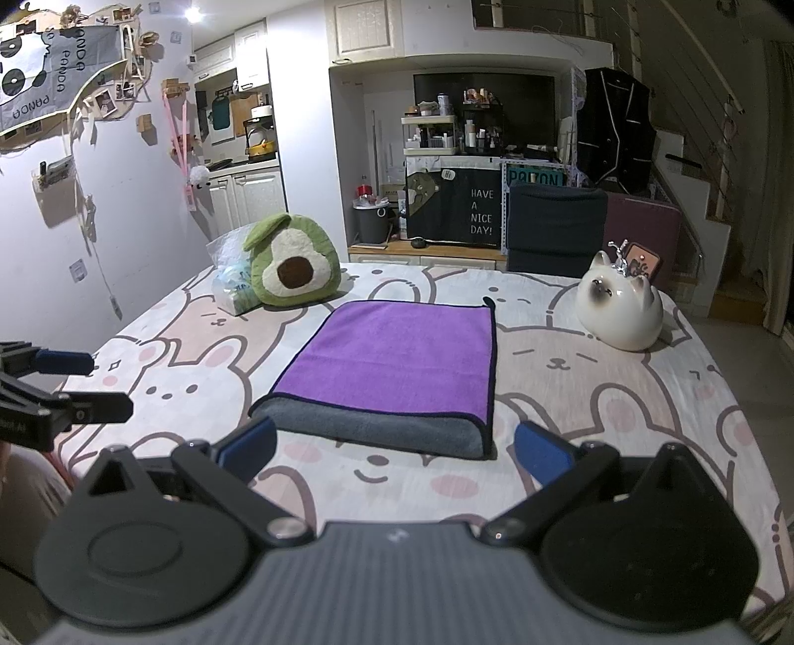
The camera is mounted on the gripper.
Operator: Suppose a robot labels objects in order along a horizontal pass, and the white cat-shaped ceramic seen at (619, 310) gets a later label than the avocado plush. Did it start at the right or left?
(A) right (B) left
Robot: B
Operator: To move the view from the avocado plush over to the white cat-shaped ceramic, should the camera pan left or right?
(A) left (B) right
Robot: B
